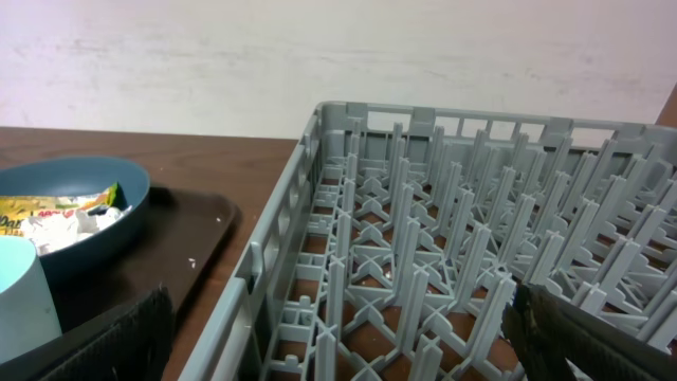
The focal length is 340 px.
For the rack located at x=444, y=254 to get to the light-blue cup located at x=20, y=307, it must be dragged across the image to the left.
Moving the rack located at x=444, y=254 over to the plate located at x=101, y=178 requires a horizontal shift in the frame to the left.
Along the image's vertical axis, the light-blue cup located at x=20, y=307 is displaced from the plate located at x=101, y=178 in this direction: down.
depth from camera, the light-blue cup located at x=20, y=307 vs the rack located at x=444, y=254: closer
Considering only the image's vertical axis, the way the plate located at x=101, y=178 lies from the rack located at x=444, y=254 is up.
